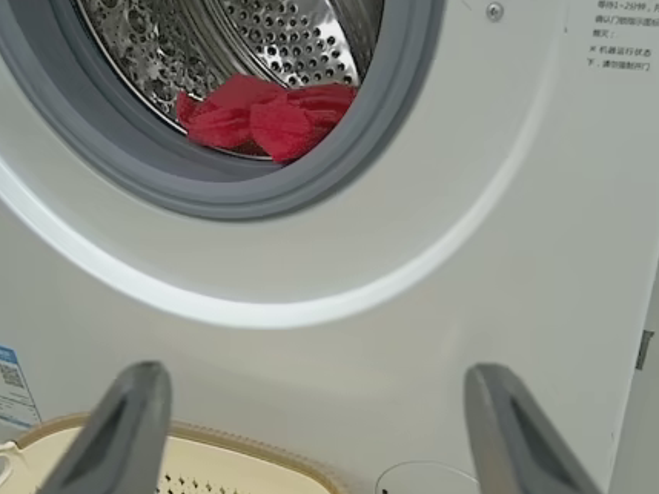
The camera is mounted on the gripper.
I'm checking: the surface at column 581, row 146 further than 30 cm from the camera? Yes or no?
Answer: yes
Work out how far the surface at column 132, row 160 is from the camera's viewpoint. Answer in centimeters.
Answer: about 54.1 cm
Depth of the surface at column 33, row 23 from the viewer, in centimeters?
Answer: about 53.9 cm
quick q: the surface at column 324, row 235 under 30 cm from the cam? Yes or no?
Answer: no
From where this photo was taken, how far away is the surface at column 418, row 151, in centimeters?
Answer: about 45.1 cm
